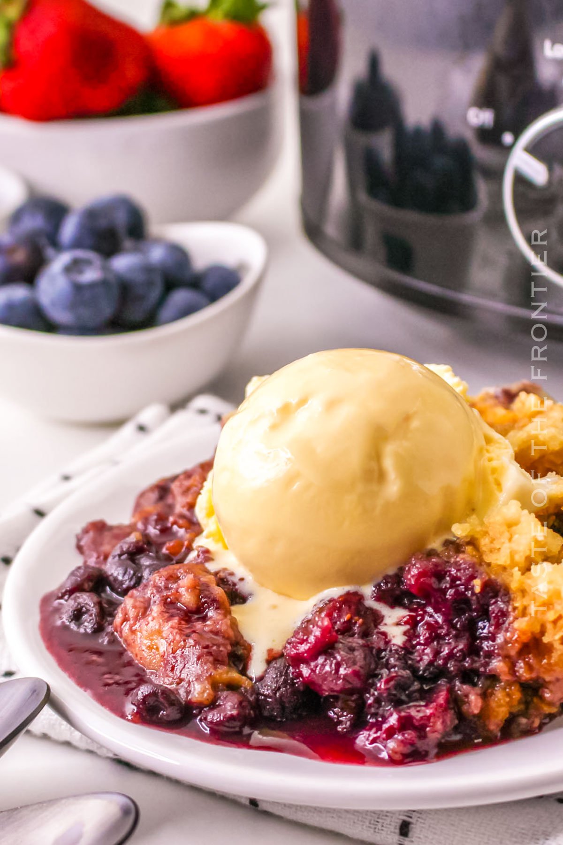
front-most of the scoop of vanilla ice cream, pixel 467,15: The scoop of vanilla ice cream
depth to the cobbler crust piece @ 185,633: 26.6 cm
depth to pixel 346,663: 25.8 cm
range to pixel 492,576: 26.4 cm
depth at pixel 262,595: 27.8 cm
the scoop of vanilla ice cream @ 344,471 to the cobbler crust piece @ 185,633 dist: 4.3 cm
